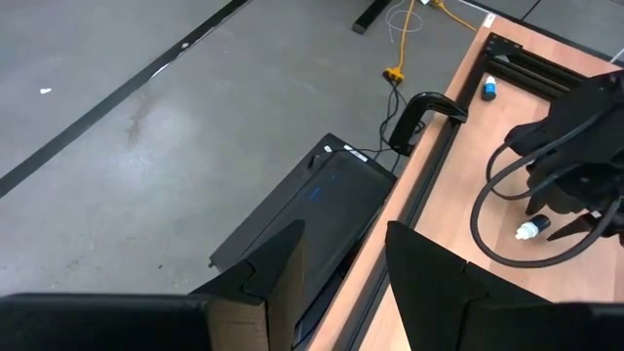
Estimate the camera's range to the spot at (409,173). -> 41.6 centimetres
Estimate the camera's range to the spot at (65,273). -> 108.5 centimetres
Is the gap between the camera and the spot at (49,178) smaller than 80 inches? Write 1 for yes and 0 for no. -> 1
